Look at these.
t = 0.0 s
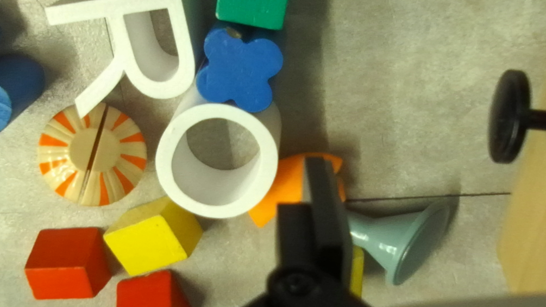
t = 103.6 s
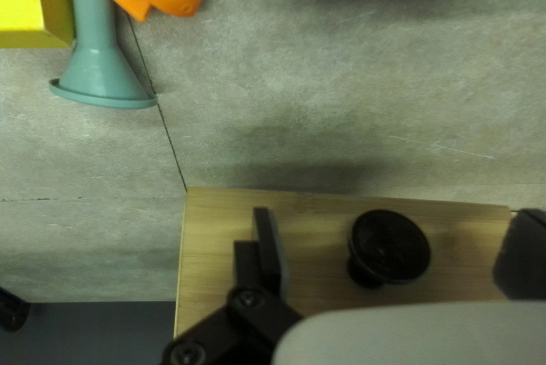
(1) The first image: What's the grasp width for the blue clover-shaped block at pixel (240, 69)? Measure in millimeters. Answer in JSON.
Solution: {"answer_mm": 30}
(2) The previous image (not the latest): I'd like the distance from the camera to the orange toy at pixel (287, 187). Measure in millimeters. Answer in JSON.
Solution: {"answer_mm": 314}
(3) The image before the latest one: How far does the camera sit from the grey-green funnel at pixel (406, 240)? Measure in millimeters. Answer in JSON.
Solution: {"answer_mm": 304}
